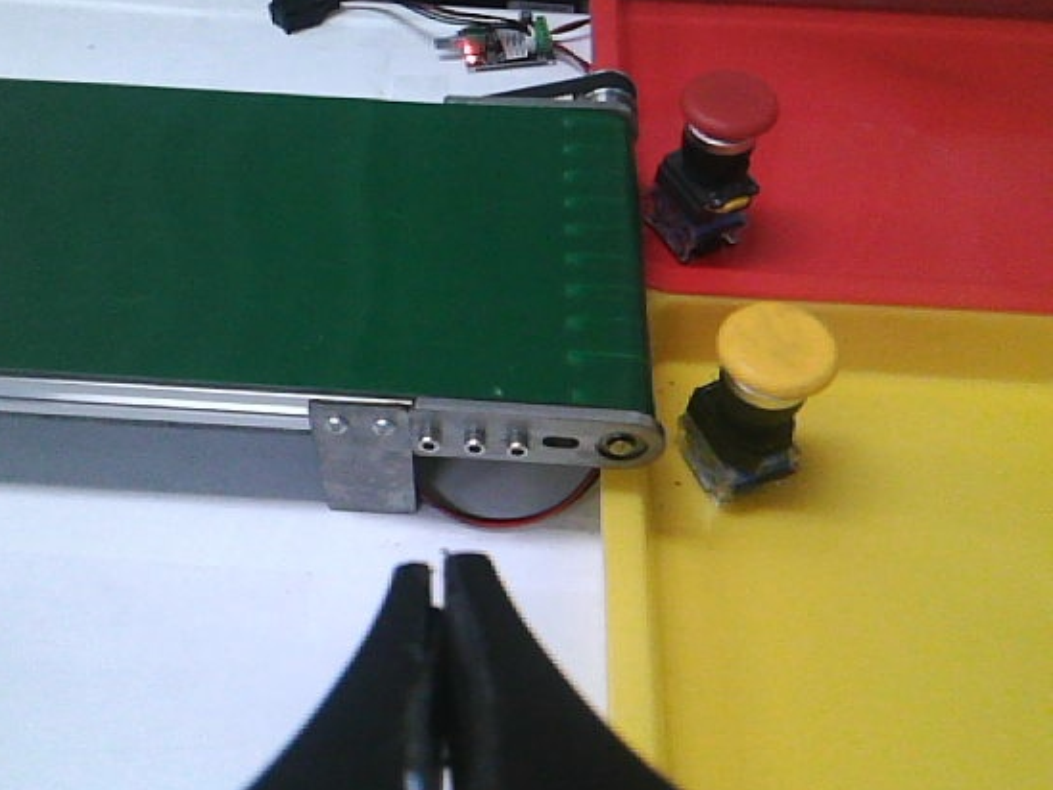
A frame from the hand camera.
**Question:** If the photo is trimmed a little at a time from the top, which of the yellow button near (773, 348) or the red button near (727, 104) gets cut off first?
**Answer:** the red button

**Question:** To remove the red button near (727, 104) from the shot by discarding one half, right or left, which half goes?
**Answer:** right

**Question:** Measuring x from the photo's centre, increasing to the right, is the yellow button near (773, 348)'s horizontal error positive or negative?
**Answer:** positive

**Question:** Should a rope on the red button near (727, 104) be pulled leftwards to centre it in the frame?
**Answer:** yes

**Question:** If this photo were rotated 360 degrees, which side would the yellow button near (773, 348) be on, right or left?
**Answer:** right

